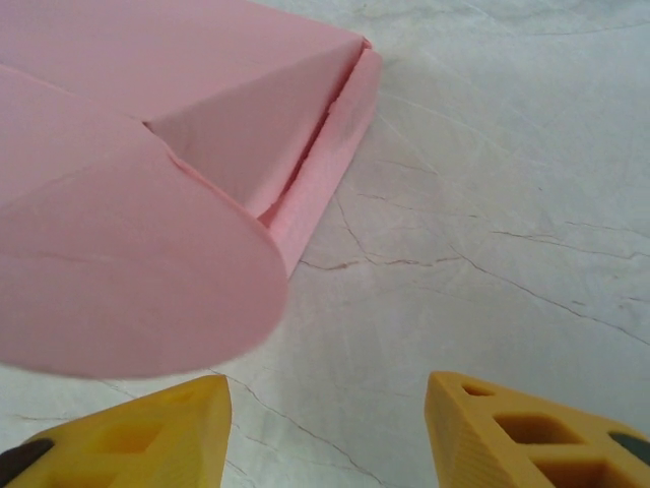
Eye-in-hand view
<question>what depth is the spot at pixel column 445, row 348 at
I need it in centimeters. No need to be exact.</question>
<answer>14 cm</answer>
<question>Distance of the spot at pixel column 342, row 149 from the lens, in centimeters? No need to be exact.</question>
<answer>15 cm</answer>
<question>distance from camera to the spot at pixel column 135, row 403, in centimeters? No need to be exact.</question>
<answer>8 cm</answer>
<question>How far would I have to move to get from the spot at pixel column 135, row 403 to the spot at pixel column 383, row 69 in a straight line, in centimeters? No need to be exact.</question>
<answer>17 cm</answer>
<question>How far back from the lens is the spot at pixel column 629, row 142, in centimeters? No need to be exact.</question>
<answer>16 cm</answer>
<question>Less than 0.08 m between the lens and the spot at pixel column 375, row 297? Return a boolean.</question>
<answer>false</answer>
